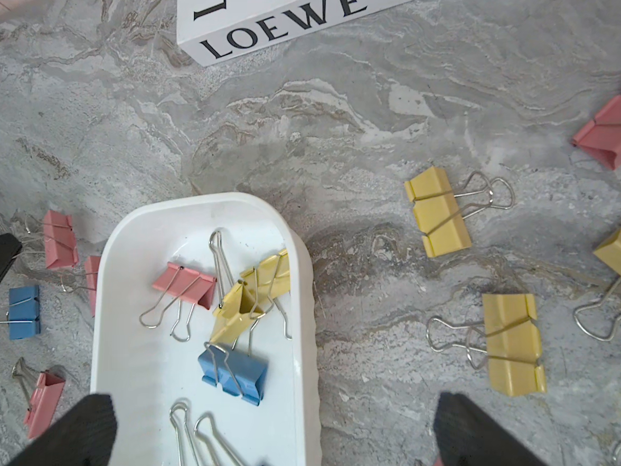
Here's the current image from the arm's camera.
Sweeping the gripper from the image's right edge toward its left edge, which object does it meet first, the blue clip at (240, 374) or the pink clip at (60, 237)?
Answer:
the blue clip
If the image is covered over from the bottom upward, is the blue clip at (240, 374) hidden before the pink clip at (60, 237)?
Answer:
yes
Moving the center of a region of interest from the blue clip at (240, 374) over to the pink clip at (60, 237), is the horizontal move to the right or left?
Answer:
left
